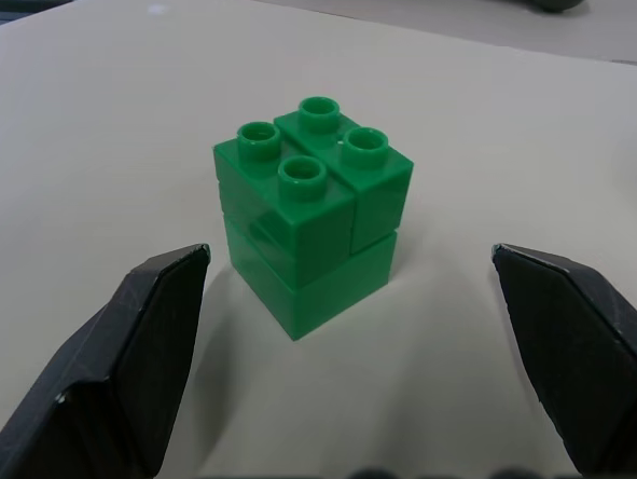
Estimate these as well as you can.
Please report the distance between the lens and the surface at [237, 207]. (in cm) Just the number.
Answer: 9.9
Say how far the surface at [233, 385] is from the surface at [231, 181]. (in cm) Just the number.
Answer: 4.5
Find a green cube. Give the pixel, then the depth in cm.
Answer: [309, 221], 8.1 cm
